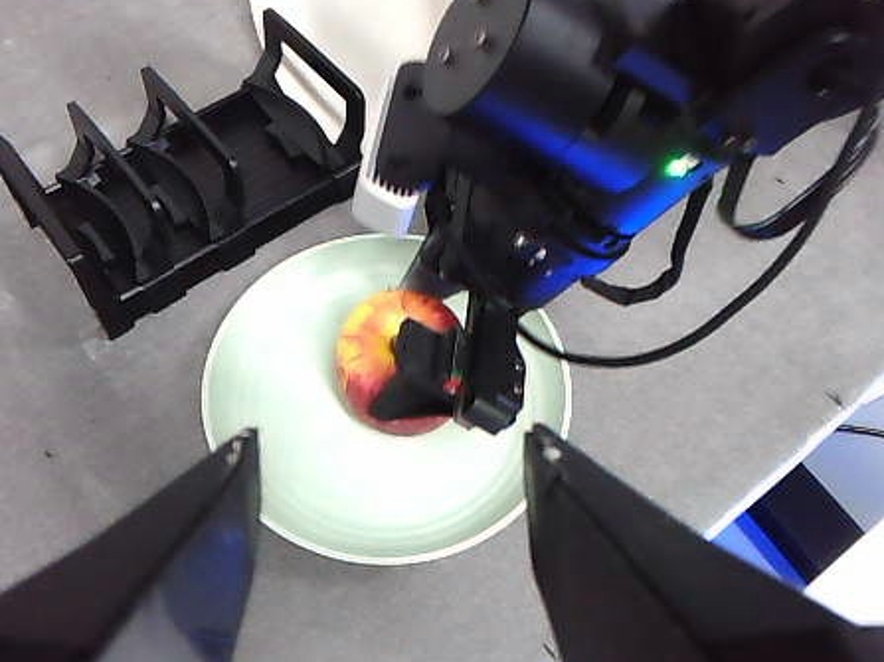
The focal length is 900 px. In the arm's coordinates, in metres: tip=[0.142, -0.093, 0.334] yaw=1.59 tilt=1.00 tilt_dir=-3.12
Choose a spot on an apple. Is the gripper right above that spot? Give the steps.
Apple: at (364, 344)
Going straight down, the gripper lands: below the picture
Gap right in the picture: about -0.018 m
Gap up in the picture: about 0.186 m
Picture right, in the arm's axes = (cos(yaw), sin(yaw)) = (cos(1.59), sin(1.59)) = (-0.019, 1.000)
Picture up, in the arm's axes = (-sin(yaw), cos(yaw)) = (-1.000, -0.019)
Move = gap right * picture right + gap up * picture up = -0.018 * (-0.019, 1.000) + 0.186 * (-1.000, -0.019) = (-0.186, -0.022) m
Goal = tip + move = (0.142, -0.093) + (-0.186, -0.022) = (-0.044, -0.115) m
Length of the move = sqrt((-0.186)^2 + (-0.022)^2) = 0.187 m
Lined up (within 0.02 m)? 0.187 >= 0.02, so no
